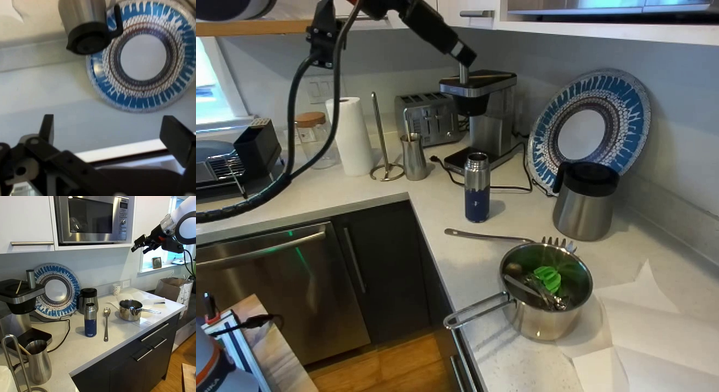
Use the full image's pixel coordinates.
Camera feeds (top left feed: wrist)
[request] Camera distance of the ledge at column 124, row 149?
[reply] 37.8 cm
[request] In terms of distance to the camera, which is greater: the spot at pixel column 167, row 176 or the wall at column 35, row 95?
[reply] the wall at column 35, row 95
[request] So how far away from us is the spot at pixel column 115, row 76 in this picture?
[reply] 78.2 cm
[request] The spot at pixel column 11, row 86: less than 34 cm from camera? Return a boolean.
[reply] false
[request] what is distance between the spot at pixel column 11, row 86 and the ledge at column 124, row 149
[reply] 61.0 cm
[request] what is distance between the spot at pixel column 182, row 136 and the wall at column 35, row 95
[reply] 73.0 cm
